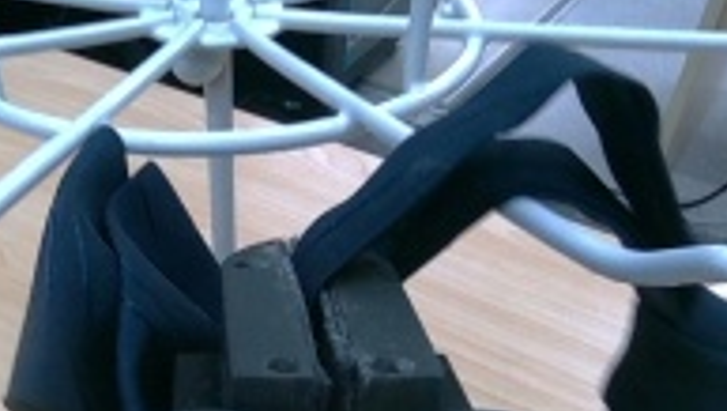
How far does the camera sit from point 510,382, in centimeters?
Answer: Looks like 36 centimeters.
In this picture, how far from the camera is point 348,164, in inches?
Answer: 19 inches from the camera.
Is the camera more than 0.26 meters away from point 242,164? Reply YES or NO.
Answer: YES
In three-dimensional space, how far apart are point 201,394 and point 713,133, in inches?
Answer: Just about 74 inches.
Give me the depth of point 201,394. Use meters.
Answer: Close to 0.09 meters.
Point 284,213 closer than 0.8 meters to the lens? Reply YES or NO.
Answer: YES
